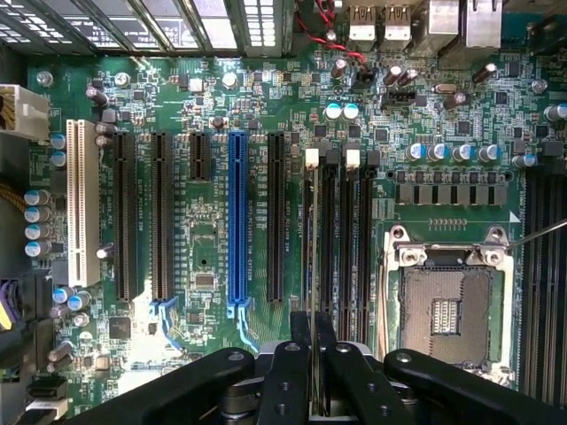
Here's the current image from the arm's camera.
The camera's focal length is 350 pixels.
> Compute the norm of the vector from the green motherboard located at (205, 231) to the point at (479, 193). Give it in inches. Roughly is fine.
Roughly 6in in a straight line.
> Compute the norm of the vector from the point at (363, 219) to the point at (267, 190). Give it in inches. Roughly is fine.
Roughly 2in in a straight line.
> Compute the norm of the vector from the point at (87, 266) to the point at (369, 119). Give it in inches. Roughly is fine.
Roughly 7in in a straight line.
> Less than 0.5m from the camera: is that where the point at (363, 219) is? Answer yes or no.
Yes.
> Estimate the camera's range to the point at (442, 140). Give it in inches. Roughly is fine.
8in or so.
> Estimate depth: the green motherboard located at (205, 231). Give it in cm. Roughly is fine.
I'd say 19cm.
